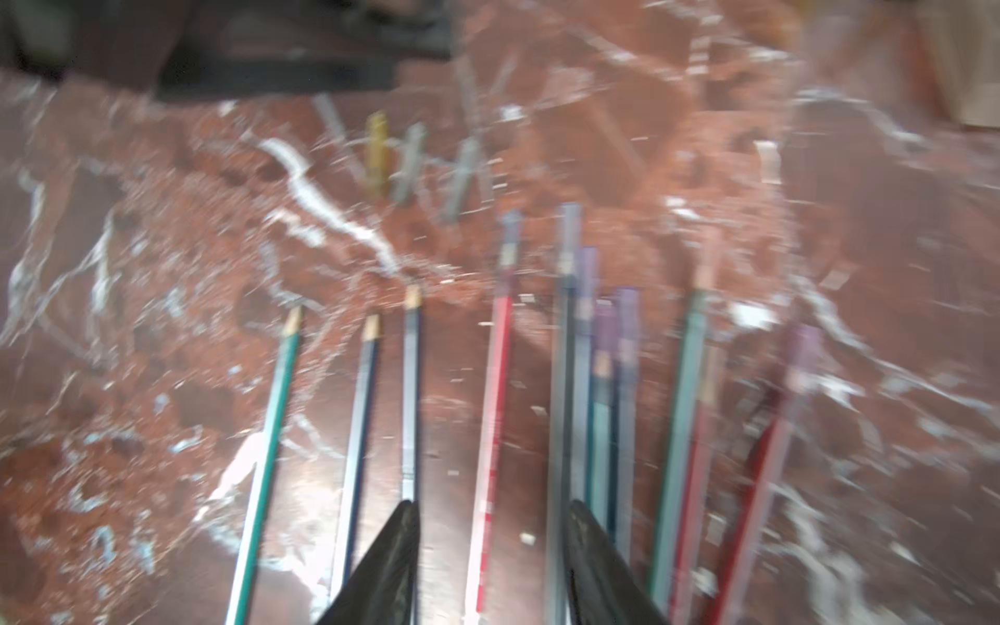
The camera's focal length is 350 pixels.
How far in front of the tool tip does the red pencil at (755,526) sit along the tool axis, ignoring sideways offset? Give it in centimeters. 4.5
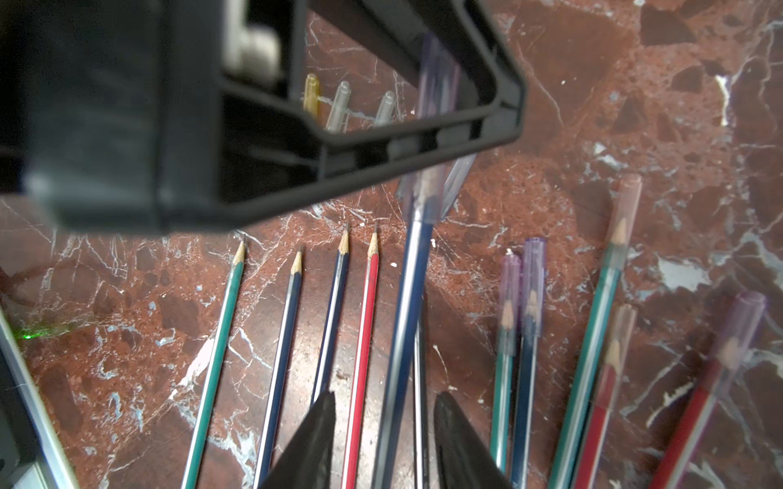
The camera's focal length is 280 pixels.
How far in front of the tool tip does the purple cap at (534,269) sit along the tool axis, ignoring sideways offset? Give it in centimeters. 5.7
